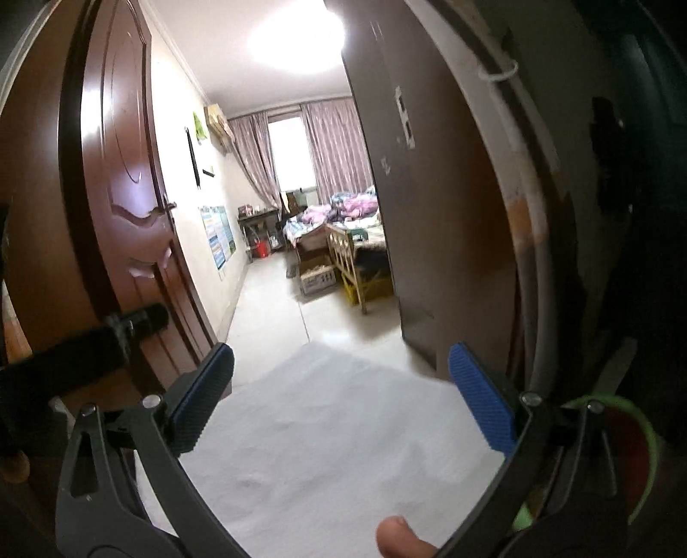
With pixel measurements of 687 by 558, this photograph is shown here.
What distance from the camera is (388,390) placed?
0.443 meters

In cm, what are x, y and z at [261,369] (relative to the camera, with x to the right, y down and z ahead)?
(-44.3, 54.5, 133.6)

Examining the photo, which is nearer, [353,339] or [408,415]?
[408,415]

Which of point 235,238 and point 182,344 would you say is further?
point 235,238

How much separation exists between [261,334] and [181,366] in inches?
41.00

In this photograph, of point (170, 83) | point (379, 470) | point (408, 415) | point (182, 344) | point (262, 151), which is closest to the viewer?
point (379, 470)

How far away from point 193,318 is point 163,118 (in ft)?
4.576

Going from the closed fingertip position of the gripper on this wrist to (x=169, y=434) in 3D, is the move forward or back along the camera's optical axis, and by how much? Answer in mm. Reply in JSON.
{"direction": "back", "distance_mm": 73}

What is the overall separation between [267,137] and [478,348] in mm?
4655

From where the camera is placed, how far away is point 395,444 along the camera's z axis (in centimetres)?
32.4

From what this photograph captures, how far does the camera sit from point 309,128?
4.276 meters

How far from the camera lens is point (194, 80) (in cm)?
221.7

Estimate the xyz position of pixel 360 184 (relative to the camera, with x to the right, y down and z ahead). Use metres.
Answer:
(0.359, -1.622, 4.794)

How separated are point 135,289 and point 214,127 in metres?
3.418

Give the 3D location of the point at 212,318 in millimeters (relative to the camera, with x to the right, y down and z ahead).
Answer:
(-872, 322, 1610)

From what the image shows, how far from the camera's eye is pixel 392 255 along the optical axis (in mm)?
1155

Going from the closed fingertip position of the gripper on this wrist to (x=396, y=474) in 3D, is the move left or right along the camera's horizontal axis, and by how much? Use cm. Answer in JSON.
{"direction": "right", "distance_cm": 7.3}

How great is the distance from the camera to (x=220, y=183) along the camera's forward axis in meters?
3.246

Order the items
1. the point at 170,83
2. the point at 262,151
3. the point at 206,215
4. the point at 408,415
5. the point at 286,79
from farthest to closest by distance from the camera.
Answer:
the point at 262,151, the point at 286,79, the point at 206,215, the point at 170,83, the point at 408,415

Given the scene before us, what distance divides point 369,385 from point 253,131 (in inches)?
185.26

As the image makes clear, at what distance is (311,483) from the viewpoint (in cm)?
28.1

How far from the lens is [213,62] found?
6.973ft

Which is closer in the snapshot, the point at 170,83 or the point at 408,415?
the point at 408,415

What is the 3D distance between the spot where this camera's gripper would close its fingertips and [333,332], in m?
1.480

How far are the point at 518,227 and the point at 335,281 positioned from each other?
1.974m

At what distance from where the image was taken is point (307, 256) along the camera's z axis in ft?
7.662

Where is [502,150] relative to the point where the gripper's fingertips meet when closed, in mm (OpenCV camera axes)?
(188, -178, 117)
